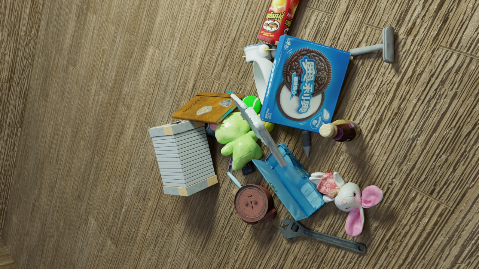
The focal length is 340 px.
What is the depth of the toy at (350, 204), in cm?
93.3
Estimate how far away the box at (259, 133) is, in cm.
98.4
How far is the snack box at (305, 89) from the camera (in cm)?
94.9
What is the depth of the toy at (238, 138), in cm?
112.6
